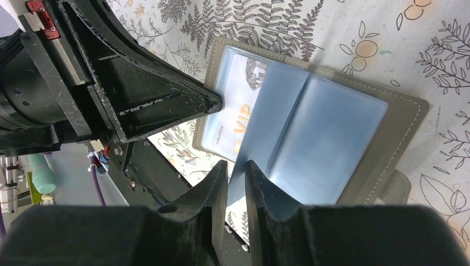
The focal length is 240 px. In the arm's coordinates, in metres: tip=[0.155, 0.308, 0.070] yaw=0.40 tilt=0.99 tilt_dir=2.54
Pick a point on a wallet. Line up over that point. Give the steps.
Wallet: at (367, 184)
Going straight down, the gripper lands at: (269, 156)
Error right in the picture ≈ 0.063 m
Error up in the picture ≈ -0.016 m
Picture right, in the arm's axes = (cos(yaw), sin(yaw)) = (cos(0.40), sin(0.40)) = (0.921, 0.389)
Picture up, in the arm's axes = (-sin(yaw), cos(yaw)) = (-0.389, 0.921)
Move = error right × picture right + error up × picture up = 0.063 × (0.921, 0.389) + (-0.016) × (-0.389, 0.921) = (0.064, 0.010) m
Goal = tip + move = (0.155, 0.308) + (0.064, 0.010) = (0.219, 0.318) m
Distance to move = √(0.064² + 0.010²) = 0.065 m
Lined up before moving (within 0.02 m)? 0.065 ≥ 0.02, so no
